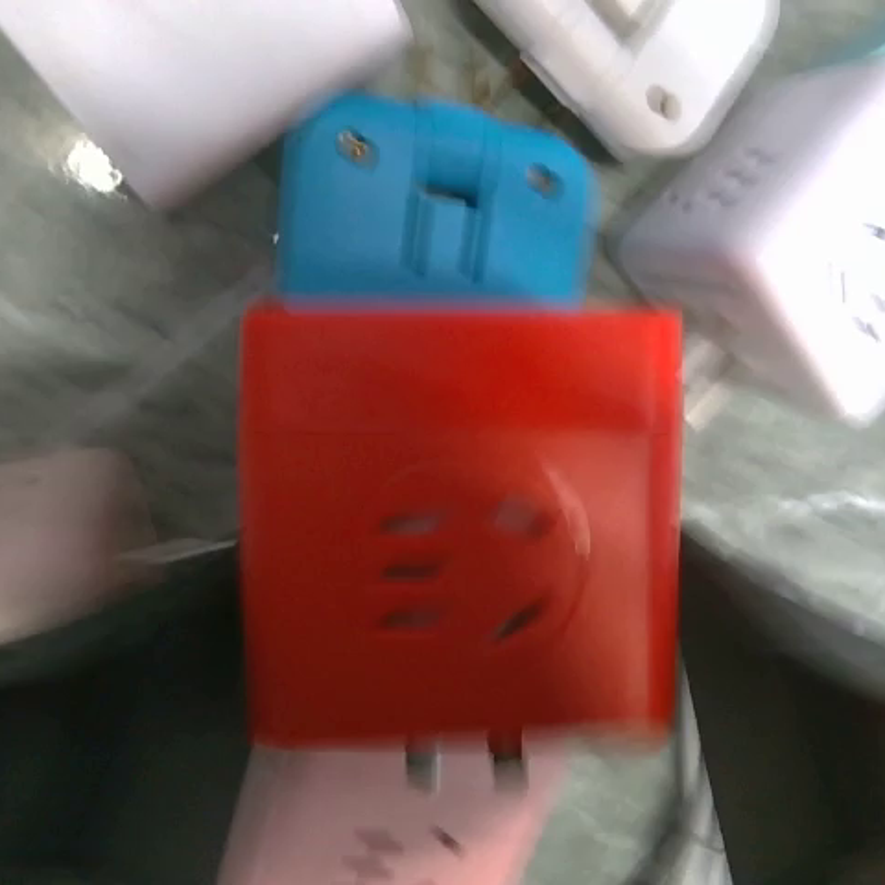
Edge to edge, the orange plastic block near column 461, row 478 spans 6.0 cm.
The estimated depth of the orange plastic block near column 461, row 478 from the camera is 9.8 cm.
